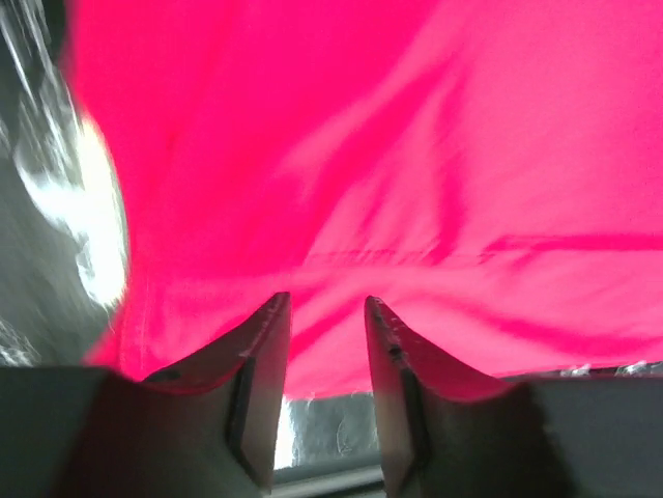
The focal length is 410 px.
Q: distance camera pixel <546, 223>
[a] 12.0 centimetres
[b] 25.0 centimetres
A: b
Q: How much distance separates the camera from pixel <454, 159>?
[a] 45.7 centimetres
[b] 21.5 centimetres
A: b
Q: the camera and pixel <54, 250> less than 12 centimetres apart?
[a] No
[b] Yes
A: a
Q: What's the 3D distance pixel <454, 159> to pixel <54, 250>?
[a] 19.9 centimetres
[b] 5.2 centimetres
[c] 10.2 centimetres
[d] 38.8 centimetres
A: a
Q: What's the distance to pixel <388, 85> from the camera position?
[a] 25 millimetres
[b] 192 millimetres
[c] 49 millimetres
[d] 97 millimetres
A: b
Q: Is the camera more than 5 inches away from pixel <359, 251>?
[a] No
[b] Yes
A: b
